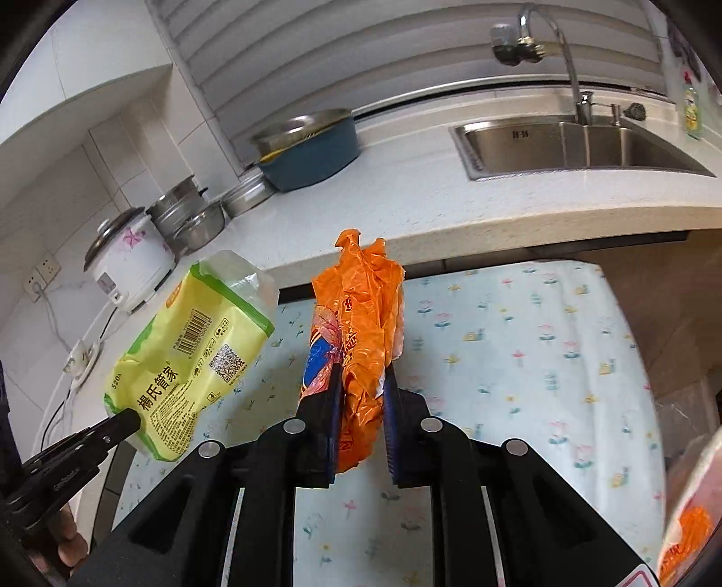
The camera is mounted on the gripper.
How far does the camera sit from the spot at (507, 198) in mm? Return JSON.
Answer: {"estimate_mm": 283}
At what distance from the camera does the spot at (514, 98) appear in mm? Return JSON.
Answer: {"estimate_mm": 534}
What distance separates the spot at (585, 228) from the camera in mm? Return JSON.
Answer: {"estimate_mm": 234}
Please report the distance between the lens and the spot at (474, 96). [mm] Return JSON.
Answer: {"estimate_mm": 579}
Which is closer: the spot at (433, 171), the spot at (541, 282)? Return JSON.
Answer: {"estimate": "spot at (541, 282)"}
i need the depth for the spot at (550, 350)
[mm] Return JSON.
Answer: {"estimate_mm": 208}
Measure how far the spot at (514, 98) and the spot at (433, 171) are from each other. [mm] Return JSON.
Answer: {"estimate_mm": 479}
